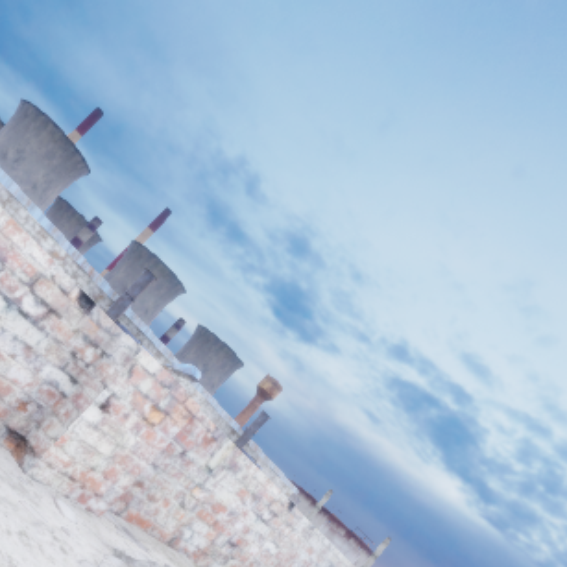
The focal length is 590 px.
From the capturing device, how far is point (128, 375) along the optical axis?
2705 mm

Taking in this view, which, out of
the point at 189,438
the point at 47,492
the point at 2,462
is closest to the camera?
the point at 2,462

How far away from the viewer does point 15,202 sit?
2152cm

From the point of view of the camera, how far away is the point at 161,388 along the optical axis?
9.46 ft

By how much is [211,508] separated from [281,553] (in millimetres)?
1235

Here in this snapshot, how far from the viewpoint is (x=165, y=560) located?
3257mm

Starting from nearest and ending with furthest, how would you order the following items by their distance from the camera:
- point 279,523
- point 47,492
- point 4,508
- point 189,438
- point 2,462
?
point 4,508 < point 2,462 < point 47,492 < point 189,438 < point 279,523

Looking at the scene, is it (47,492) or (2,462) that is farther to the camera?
(47,492)

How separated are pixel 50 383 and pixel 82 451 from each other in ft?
1.19

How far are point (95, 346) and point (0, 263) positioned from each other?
25.4 inches

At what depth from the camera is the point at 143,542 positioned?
10.5ft

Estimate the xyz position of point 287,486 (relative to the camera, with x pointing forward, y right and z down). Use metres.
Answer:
(41.87, 0.13, 14.98)

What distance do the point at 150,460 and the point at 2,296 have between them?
1209 millimetres

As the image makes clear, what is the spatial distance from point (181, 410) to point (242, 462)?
3.51ft

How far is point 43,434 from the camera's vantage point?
8.50 feet

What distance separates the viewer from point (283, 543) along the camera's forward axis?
471 cm

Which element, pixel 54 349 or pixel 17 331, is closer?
pixel 17 331

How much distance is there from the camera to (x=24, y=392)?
2.56 metres

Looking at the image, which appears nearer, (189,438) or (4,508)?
(4,508)

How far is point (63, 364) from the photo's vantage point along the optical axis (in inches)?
105

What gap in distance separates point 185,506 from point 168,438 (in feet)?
2.91

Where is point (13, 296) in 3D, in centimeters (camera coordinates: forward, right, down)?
(238, -115, 6)

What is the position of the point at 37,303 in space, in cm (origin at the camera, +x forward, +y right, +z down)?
(247, -108, 10)
